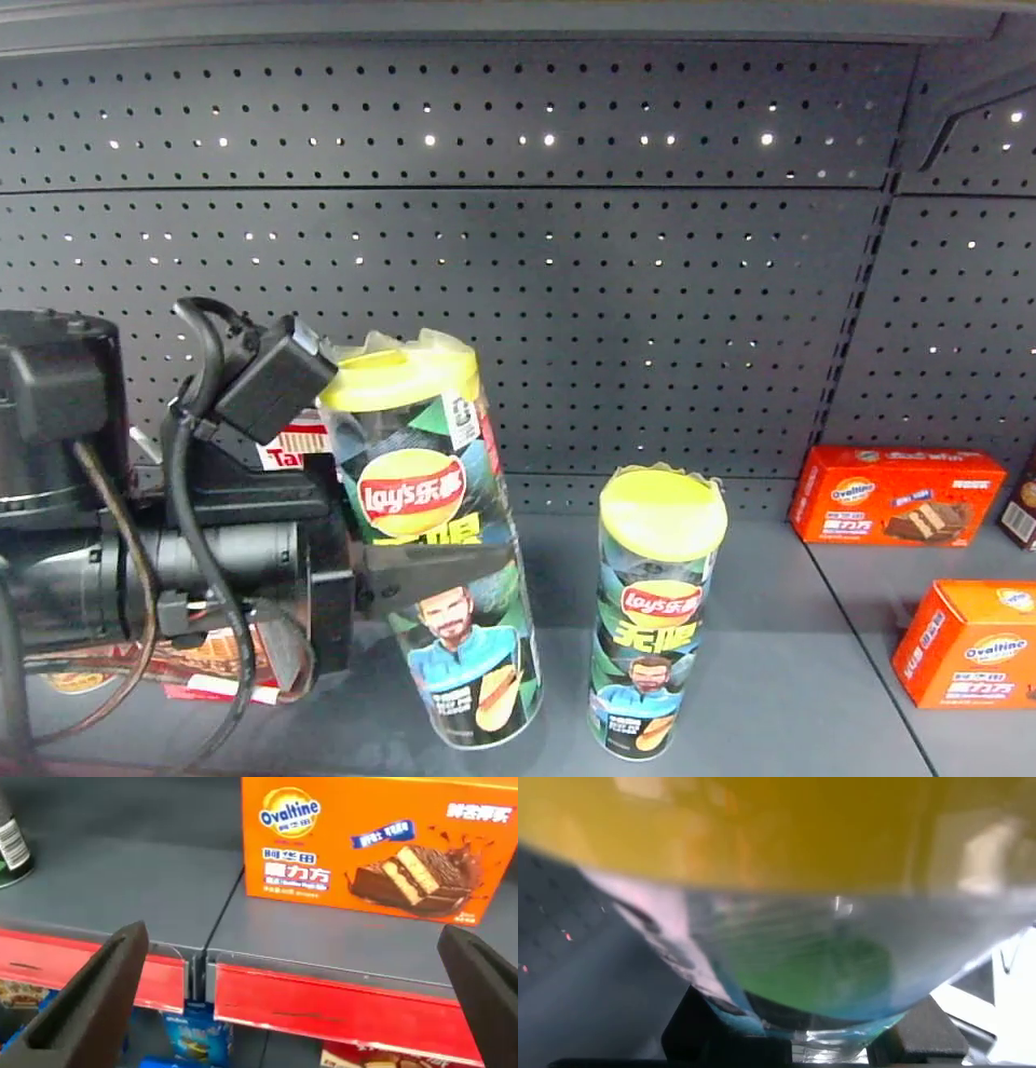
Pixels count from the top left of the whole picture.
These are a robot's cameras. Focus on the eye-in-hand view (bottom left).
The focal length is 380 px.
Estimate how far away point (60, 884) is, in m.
0.32
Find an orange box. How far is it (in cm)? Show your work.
Pixel: (387, 833)
Edges: (242, 827), (515, 847)
Apparent span = √((515 − 242)² + (847 − 827)²) = 274 px
Physical span ≈ 17.3 cm
Distance from the camera = focal length × physical span / apparent span = 380 × 17.3 / 274 = 24.0 cm
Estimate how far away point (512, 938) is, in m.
0.26
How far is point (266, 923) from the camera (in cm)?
27.3
